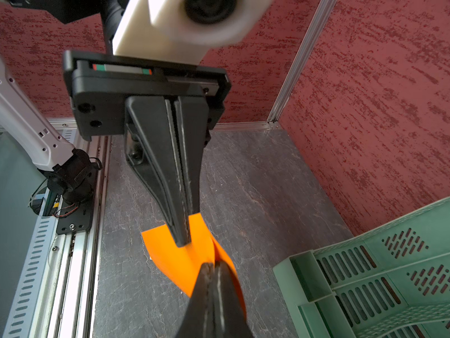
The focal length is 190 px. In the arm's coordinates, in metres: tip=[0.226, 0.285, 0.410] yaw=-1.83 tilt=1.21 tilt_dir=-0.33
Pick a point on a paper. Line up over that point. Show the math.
Paper: pixel (167, 248)
Where the gripper would land: (179, 332)
Offset right in the picture ≈ -0.026 m
Offset up in the picture ≈ 0.020 m
Picture right, in the arm's axes = (cos(yaw), sin(yaw)) = (cos(-1.83), sin(-1.83)) = (-0.256, -0.967)
Picture up, in the arm's axes = (-sin(yaw), cos(yaw)) = (0.967, -0.256)
Move = offset right * picture right + offset up * picture up = -0.026 * (-0.256, -0.967) + 0.020 * (0.967, -0.256) = (0.026, 0.020) m
Target = tip + move = (0.226, 0.285) + (0.026, 0.020) = (0.252, 0.305) m
Length of the move = sqrt(0.026^2 + 0.020^2) = 0.033 m
Already lined up (within 0.02 m)? 0.033 >= 0.02, so no
